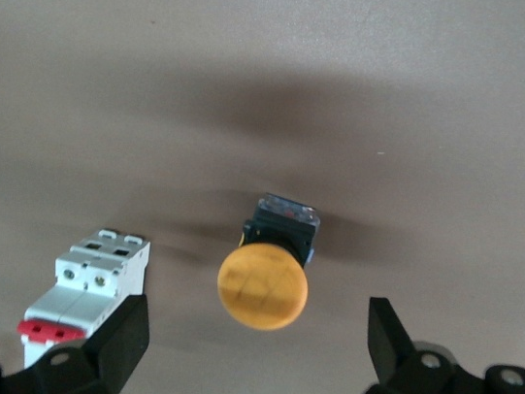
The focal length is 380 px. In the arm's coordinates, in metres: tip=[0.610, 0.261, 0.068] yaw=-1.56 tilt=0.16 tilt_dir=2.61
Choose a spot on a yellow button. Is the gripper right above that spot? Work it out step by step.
Yellow button: at (262, 288)
Spot straight below the gripper: (262, 307)
Gap right in the picture ≈ 0.001 m
Gap up in the picture ≈ 0.012 m
Picture right, in the arm's axes = (cos(yaw), sin(yaw)) = (cos(-1.56), sin(-1.56)) = (0.011, -1.000)
Picture up, in the arm's axes = (-sin(yaw), cos(yaw)) = (1.000, 0.011)
Move = gap right * picture right + gap up * picture up = 0.001 * (0.011, -1.000) + 0.012 * (1.000, 0.011) = (0.012, -0.001) m
New position = tip + move = (0.610, 0.261) + (0.012, -0.001) = (0.622, 0.260) m
Length of the move = sqrt(0.012^2 + (-0.001)^2) = 0.012 m
Lined up (within 0.02 m)? 0.012 < 0.02, so yes
